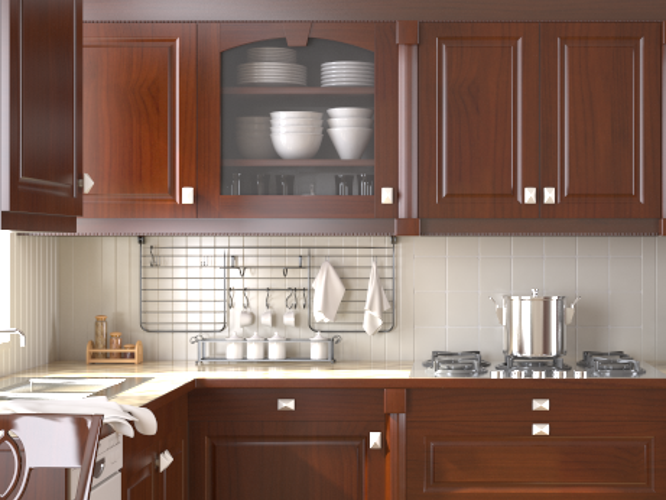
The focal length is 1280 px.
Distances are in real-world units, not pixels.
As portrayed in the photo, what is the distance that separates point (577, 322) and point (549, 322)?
41cm

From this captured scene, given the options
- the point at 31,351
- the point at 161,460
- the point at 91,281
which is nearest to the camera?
the point at 161,460

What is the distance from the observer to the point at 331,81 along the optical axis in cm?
413

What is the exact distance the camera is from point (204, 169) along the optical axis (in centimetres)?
416

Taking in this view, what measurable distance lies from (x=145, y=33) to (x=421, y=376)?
1.41 m

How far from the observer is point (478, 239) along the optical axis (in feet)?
14.9

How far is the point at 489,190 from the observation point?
407 cm

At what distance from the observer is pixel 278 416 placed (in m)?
4.02

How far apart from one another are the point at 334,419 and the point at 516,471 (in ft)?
1.94

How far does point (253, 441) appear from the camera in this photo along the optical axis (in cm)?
404

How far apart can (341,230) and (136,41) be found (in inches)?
35.4

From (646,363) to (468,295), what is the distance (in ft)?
2.20

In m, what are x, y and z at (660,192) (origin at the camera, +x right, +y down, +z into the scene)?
(1.05, -0.18, 4.03)

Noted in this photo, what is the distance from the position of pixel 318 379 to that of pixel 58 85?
1285mm

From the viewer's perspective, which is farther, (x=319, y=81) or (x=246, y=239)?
(x=246, y=239)

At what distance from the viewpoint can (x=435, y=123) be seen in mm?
4092

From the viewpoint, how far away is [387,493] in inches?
157

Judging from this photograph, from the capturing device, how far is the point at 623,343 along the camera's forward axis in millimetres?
4491

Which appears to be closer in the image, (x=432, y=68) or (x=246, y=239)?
(x=432, y=68)

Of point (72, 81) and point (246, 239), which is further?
point (246, 239)

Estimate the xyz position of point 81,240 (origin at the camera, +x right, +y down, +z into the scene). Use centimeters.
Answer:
(-89, -3, 467)

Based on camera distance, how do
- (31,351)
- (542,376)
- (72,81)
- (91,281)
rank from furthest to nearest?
(91,281) → (31,351) → (542,376) → (72,81)

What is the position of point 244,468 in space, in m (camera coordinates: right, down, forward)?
(-0.27, 0.68, 4.04)
